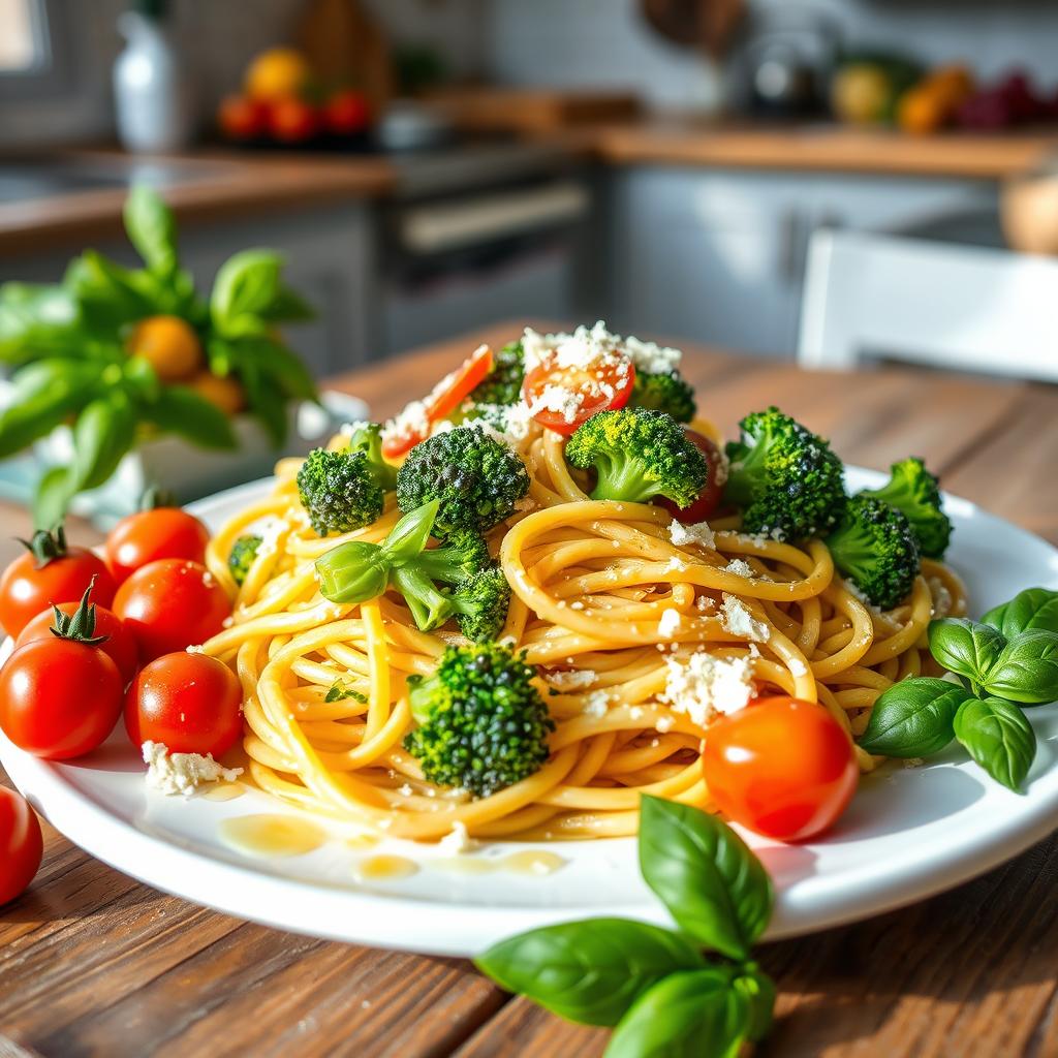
| the cooked spaghetti measured length | 18 centimeters |
| closer one (the cherry tomato @ (x=781, y=768), the orange fruit @ (x=166, y=347)) | The cherry tomato |
| the broccoli floret @ (x=478, y=719) grip opening | 3 centimeters |
| the crumbled white cheese @ (x=182, y=769) major axis length | 2 centimeters |
